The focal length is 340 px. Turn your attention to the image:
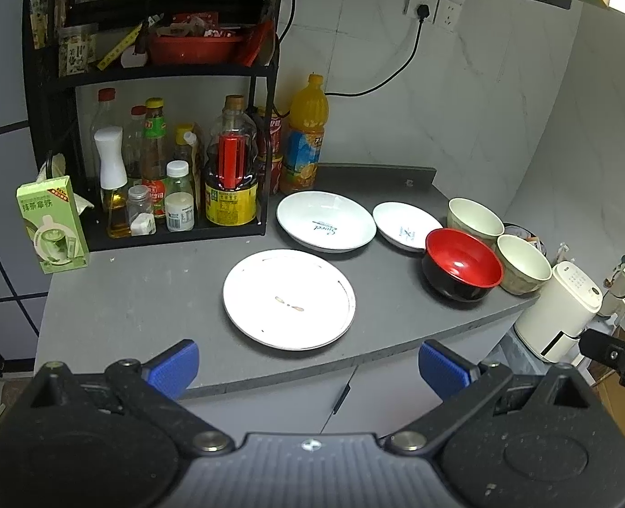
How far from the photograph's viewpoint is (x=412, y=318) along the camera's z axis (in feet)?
1.819

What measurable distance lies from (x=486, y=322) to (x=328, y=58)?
660mm

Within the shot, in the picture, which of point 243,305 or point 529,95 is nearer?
point 243,305

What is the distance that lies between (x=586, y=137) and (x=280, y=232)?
1152mm

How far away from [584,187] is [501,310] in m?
0.776

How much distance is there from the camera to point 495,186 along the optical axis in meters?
1.153

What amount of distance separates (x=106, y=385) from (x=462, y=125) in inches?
42.52

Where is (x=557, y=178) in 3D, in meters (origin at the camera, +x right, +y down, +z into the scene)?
(0.945, -0.297, 1.039)

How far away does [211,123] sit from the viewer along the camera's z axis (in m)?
0.663

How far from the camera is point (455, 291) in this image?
0.573 meters

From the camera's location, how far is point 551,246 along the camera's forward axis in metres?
1.095

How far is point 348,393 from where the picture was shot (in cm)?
58.1

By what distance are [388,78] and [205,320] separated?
686 millimetres

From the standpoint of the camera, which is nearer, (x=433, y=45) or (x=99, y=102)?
(x=99, y=102)

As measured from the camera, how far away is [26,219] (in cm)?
39.8

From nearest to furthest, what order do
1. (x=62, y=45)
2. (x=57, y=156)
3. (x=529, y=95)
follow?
(x=62, y=45) < (x=57, y=156) < (x=529, y=95)

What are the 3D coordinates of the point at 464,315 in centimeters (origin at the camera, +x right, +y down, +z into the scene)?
(28.3, 11.4, 58.1)

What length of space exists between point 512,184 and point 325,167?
2.805 ft

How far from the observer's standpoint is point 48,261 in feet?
1.506

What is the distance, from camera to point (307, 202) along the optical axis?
2.406 feet

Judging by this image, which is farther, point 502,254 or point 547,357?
point 547,357

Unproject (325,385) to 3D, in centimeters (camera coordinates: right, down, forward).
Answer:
(2.2, 21.4, 52.5)

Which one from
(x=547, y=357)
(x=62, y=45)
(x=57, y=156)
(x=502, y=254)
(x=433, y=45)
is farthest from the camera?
(x=547, y=357)
